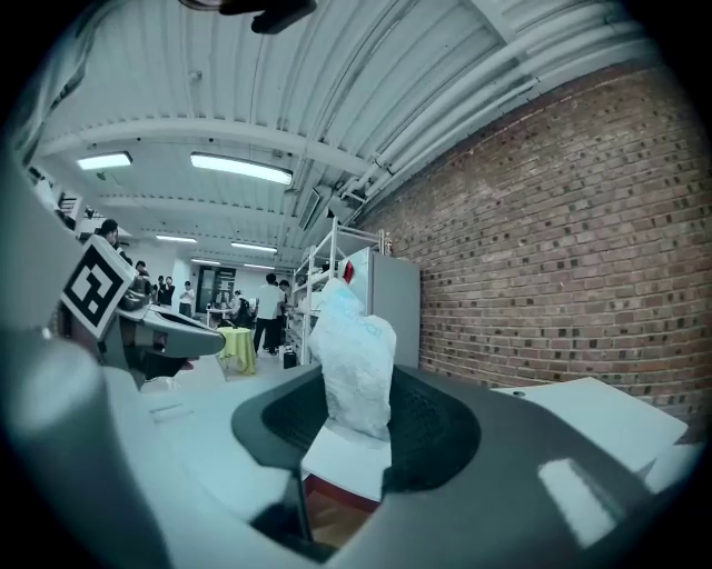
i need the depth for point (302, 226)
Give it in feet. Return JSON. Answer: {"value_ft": 9.3}
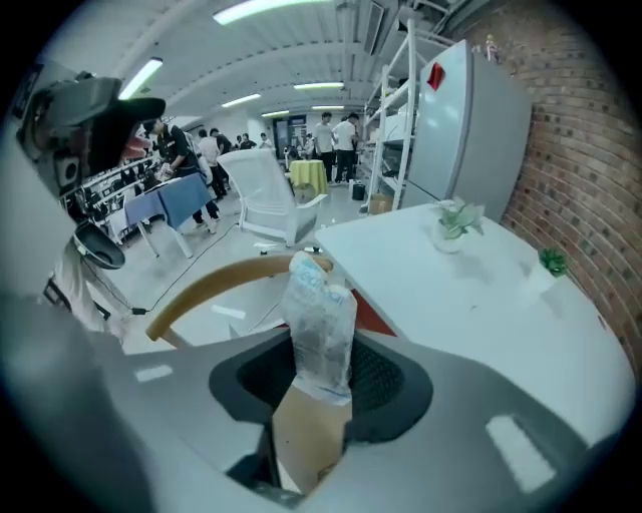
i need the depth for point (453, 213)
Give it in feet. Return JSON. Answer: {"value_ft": 0.6}
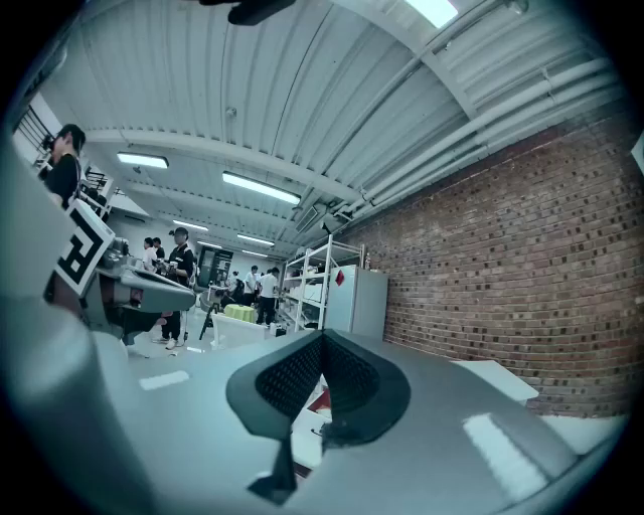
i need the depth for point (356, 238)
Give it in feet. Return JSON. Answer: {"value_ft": 8.4}
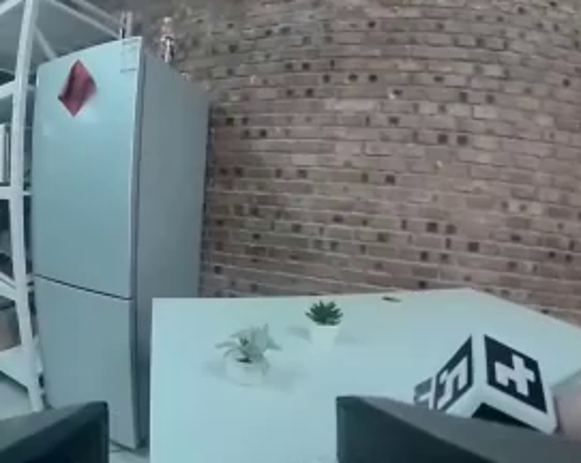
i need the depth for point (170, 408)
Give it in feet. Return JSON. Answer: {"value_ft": 1.2}
